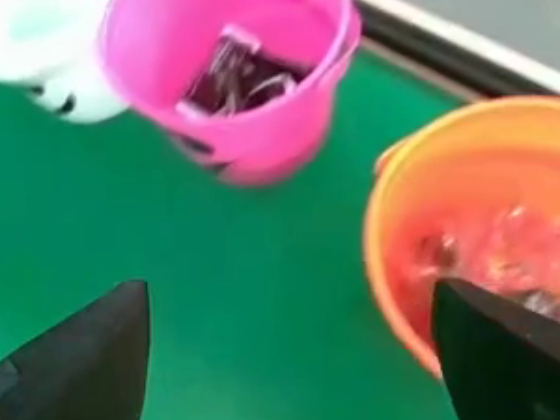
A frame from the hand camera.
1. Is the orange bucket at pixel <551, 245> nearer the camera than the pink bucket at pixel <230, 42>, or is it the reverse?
orange bucket
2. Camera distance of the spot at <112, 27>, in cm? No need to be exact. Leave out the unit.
37
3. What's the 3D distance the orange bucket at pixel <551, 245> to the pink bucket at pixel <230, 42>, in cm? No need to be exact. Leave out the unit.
25
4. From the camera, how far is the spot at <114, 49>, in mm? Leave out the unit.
366
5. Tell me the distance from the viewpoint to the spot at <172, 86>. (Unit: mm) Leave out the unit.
433
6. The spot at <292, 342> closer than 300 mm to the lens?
no
